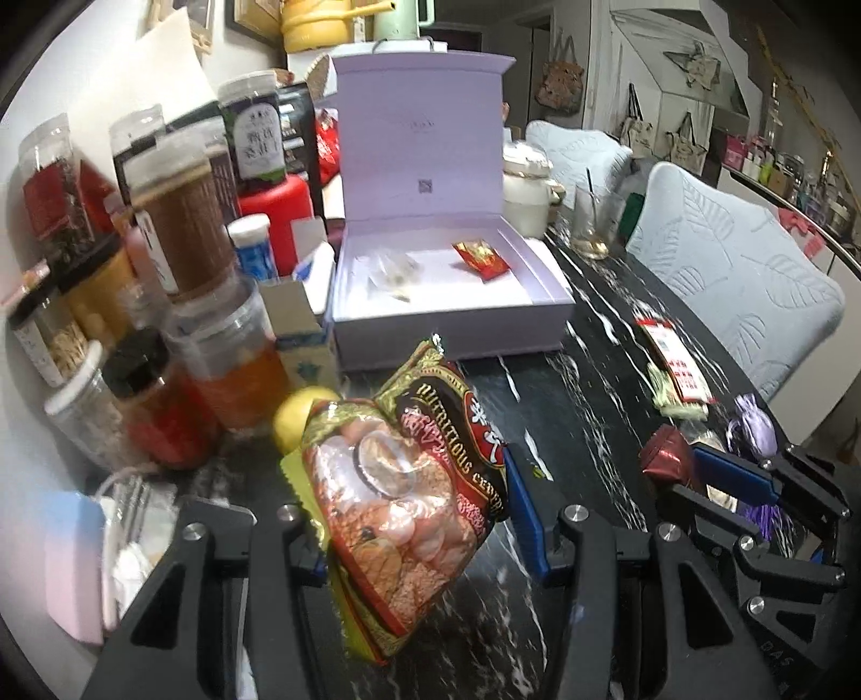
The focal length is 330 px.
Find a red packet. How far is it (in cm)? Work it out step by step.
Location: (482, 259)
Edges: (466, 241), (498, 277)
Apparent span = √((498 − 466)² + (277 − 241)²) = 48 px
Physical span ≈ 6.3 cm
Depth = focal length × physical span ÷ apparent span = 330 × 6.3 ÷ 48 = 43.3 cm
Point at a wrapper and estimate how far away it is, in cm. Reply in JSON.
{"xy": [668, 454], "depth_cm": 12.0}
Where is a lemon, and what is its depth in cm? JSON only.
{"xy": [293, 417], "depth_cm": 20.3}
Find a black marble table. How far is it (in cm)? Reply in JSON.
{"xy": [586, 409], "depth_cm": 27.0}
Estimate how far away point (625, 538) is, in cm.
6.8
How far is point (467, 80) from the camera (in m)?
0.320
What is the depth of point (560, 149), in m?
0.738
